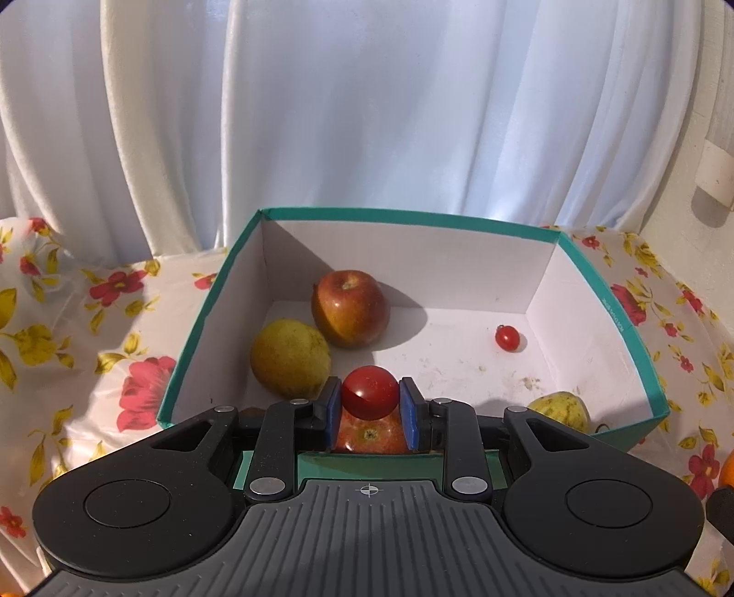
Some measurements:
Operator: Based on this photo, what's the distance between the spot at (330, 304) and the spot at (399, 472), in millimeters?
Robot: 166 mm
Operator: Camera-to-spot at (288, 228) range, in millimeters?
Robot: 293 mm
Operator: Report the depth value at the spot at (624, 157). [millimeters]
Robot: 429 mm
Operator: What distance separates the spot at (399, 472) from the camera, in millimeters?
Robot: 139 mm
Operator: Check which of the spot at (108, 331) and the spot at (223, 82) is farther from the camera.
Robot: The spot at (108, 331)
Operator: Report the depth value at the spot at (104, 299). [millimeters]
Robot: 336 mm
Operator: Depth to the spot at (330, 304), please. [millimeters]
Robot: 281 mm
